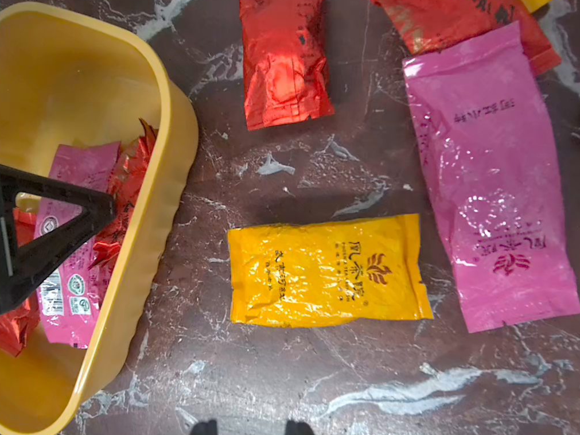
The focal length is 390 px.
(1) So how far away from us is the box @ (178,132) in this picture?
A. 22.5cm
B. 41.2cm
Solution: A
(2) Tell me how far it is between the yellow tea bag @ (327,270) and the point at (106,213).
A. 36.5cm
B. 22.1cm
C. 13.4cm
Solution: C
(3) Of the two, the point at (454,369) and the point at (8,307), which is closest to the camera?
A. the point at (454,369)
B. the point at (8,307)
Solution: B
